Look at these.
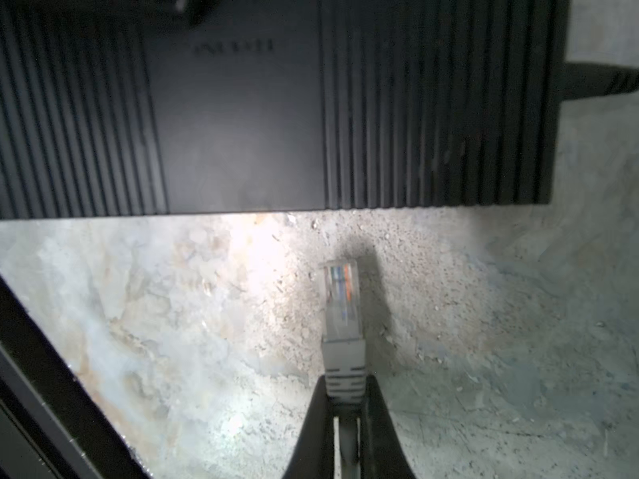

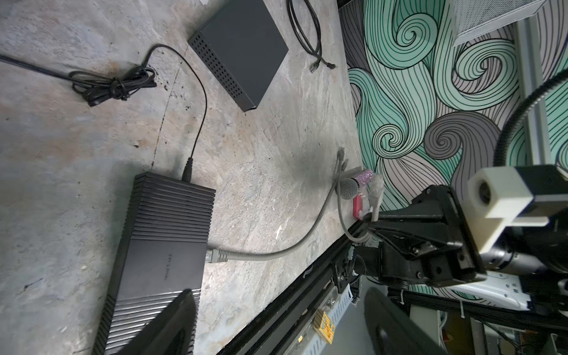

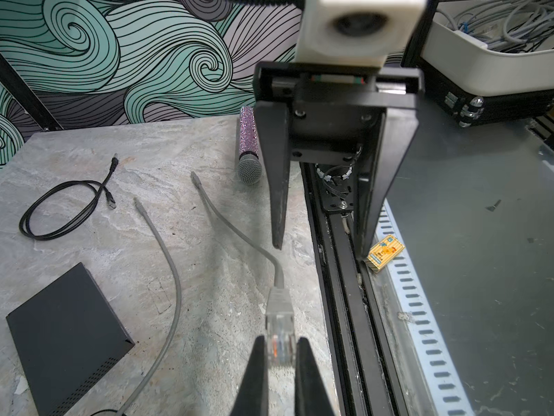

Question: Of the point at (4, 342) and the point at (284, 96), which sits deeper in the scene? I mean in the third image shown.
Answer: the point at (4, 342)

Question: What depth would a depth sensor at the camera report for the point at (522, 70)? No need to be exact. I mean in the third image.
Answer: 43 centimetres

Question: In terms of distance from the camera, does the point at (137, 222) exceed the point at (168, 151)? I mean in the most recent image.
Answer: no

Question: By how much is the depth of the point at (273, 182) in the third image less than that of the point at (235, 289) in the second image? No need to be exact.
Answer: 10 centimetres

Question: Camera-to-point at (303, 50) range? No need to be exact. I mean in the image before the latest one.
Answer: 45 centimetres

